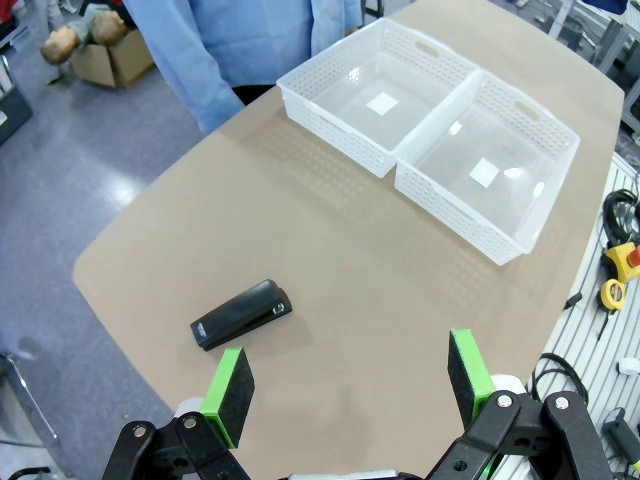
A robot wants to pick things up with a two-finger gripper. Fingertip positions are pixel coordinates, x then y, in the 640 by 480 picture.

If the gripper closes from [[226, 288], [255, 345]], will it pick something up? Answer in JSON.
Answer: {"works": true}

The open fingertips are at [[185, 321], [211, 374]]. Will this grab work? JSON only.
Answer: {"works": false, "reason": "off_balance"}

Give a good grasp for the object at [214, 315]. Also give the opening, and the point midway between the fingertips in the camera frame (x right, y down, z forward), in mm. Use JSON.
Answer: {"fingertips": [[226, 290], [258, 342]], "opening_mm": 74, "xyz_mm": [-92, 81, 414]}

